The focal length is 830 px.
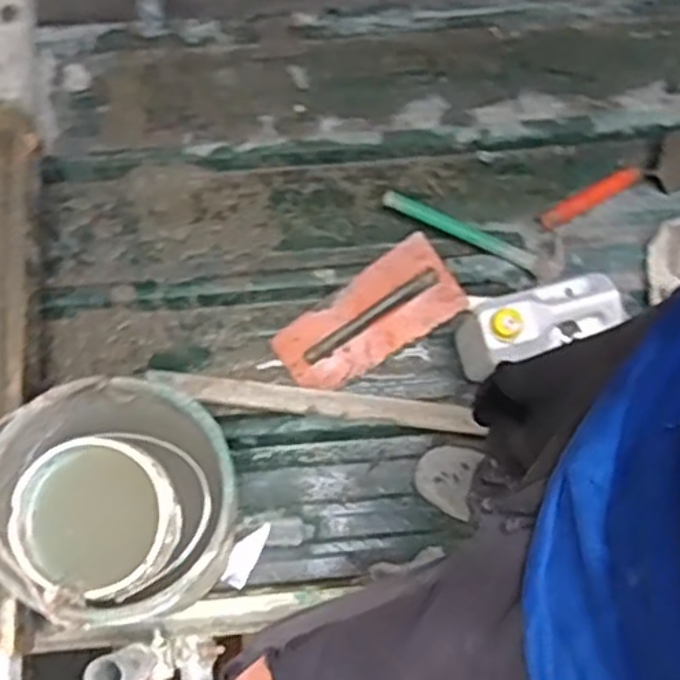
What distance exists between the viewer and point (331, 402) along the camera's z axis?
1388 mm

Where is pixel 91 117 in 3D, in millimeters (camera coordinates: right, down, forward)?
(-456, -403, 1575)

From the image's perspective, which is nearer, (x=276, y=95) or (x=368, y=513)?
(x=368, y=513)

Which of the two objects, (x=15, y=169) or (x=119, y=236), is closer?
(x=15, y=169)

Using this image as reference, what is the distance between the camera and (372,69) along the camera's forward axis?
158.5cm

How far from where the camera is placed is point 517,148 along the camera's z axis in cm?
152.9

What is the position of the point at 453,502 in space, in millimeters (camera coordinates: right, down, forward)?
(184, 268, 1337)

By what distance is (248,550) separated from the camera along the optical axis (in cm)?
136.6

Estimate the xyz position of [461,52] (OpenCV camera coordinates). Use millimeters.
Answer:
(231, -539, 1620)

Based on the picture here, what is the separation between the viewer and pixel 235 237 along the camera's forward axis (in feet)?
4.888

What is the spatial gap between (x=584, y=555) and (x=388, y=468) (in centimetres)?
90.2

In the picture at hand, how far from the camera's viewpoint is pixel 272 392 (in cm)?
137.9

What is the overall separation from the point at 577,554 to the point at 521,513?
0.277ft

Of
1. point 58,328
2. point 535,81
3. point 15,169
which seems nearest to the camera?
point 15,169

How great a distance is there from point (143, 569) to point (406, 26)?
3.572ft

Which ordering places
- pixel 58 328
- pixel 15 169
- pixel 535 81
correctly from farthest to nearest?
pixel 535 81
pixel 58 328
pixel 15 169

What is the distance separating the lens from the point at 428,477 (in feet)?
4.383

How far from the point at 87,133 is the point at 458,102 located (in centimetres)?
68.6

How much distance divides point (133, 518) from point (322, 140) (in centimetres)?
77.7

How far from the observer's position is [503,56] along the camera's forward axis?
163.3 centimetres

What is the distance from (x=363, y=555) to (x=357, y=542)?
0.082ft

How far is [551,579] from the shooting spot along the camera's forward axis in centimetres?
52.5
